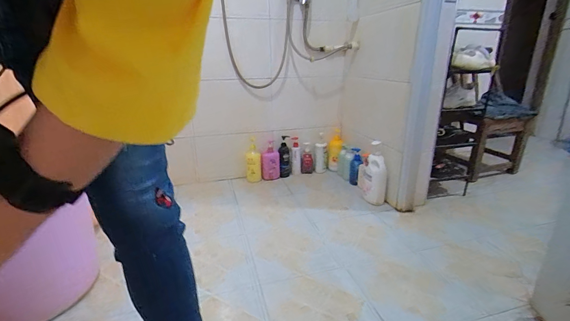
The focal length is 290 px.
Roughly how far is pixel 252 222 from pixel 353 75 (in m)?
0.91

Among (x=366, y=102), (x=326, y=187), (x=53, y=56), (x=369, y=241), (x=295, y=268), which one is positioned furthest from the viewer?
(x=326, y=187)

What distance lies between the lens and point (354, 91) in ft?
5.03

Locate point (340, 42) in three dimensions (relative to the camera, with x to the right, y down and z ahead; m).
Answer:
(0.299, -0.629, 1.552)

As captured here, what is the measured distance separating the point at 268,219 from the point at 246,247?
23.1 centimetres

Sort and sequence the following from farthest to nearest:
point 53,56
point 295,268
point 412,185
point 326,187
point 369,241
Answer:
point 326,187 > point 412,185 > point 369,241 > point 295,268 > point 53,56

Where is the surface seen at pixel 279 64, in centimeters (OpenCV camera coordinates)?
(-3.1, -50.3, 151.9)

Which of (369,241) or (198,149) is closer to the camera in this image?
(369,241)

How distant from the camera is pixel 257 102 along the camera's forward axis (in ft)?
5.24

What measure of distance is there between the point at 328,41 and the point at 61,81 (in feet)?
5.00

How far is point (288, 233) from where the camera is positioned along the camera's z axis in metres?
1.21

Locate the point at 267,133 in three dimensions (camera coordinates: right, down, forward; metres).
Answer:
(-0.099, -0.154, 1.633)

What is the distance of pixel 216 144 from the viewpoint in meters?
1.59

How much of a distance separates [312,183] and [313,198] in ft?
0.38

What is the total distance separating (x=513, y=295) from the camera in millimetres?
857

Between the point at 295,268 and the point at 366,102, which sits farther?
the point at 366,102

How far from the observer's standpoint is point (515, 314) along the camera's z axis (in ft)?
2.59

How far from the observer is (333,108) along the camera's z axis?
1675mm

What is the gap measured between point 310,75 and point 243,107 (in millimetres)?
411

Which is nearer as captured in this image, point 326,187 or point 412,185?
point 412,185

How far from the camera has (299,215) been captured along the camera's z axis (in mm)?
1332

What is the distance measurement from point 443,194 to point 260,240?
984 mm

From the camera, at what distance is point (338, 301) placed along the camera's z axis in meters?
0.86
